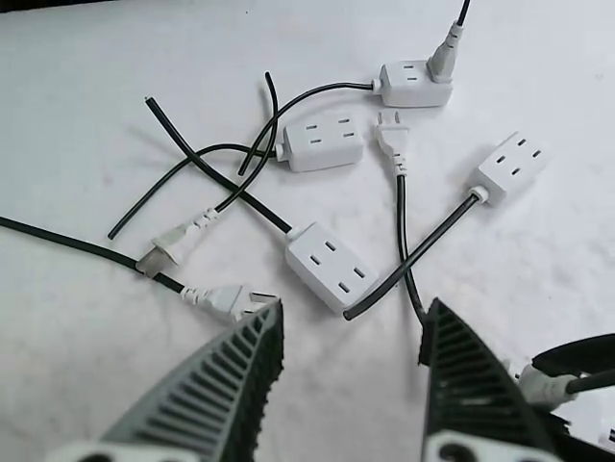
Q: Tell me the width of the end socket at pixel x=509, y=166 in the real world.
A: 2.5 centimetres wide.
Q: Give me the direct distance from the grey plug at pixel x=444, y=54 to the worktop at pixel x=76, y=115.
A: ~22.4 centimetres
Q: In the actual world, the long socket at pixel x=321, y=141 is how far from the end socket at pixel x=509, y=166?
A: roughly 10.5 centimetres
